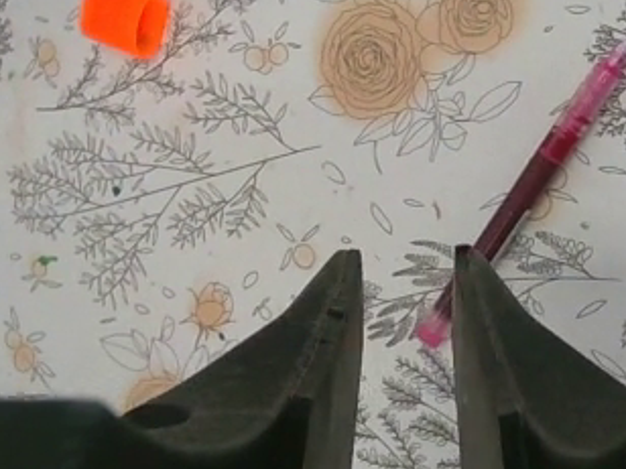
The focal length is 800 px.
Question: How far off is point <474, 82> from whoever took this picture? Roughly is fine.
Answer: Around 10 inches.

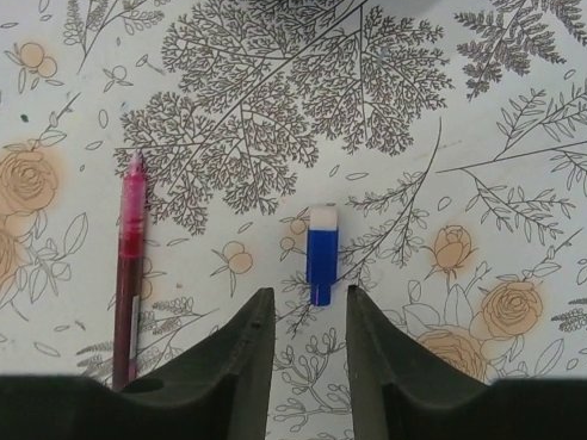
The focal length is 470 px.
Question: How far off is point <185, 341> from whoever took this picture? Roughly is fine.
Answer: Around 8 inches.

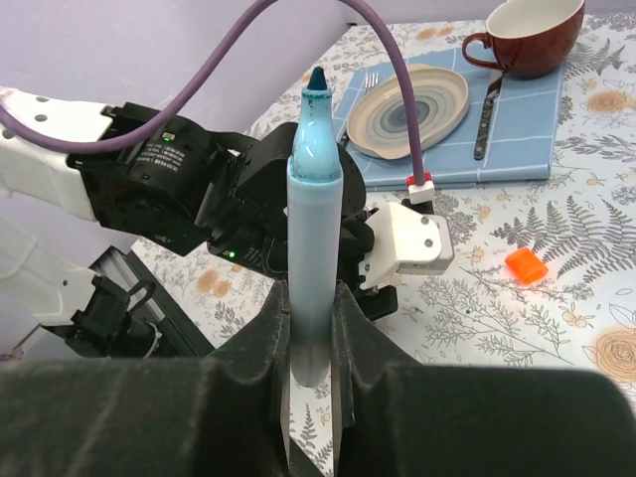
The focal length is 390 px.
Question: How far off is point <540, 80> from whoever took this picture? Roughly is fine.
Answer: Around 21 inches.

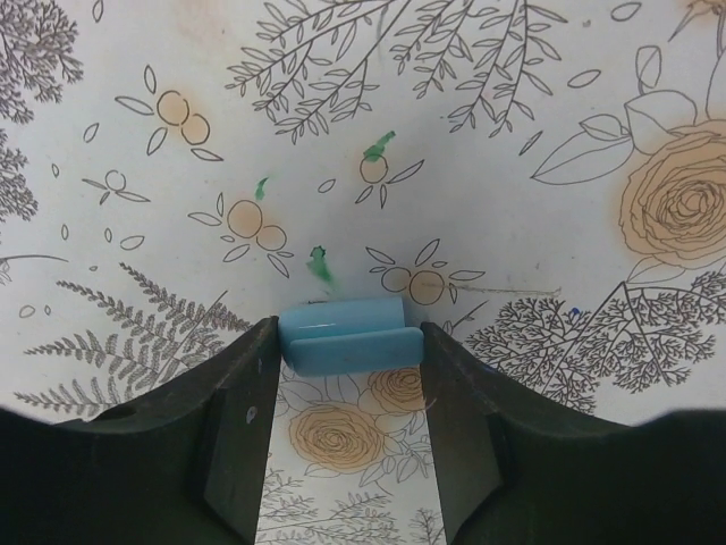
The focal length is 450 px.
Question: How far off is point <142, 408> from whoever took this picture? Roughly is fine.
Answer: Around 3 inches.

